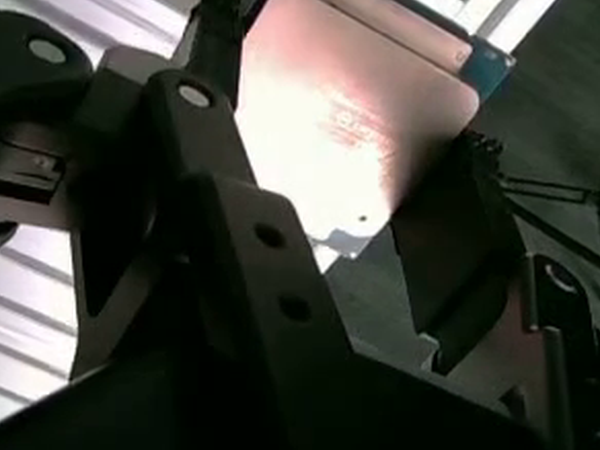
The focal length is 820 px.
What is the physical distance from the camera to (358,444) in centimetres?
6.8

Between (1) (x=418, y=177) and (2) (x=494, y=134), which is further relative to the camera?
(2) (x=494, y=134)

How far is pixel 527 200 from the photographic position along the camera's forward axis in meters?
1.410

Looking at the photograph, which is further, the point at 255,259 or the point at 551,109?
the point at 551,109

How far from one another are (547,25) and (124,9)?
1.053 m

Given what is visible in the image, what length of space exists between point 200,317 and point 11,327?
1.620 feet

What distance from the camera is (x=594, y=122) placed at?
55.95 inches

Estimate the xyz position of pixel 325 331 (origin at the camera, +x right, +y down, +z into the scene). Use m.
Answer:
(0.002, 0.010, 0.078)

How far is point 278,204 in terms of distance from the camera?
3.61 inches

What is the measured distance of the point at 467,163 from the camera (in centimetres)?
14.2

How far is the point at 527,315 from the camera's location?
109 mm

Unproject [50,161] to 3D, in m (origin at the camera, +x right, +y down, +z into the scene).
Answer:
(-0.032, -0.008, 0.103)

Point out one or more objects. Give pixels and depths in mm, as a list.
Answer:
- cpu (346, 109): 142 mm

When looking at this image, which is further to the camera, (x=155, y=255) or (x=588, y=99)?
(x=588, y=99)

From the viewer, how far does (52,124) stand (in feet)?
0.329

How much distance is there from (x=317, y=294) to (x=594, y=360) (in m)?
0.039

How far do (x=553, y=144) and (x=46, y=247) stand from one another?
113.7cm

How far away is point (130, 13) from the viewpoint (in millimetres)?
405
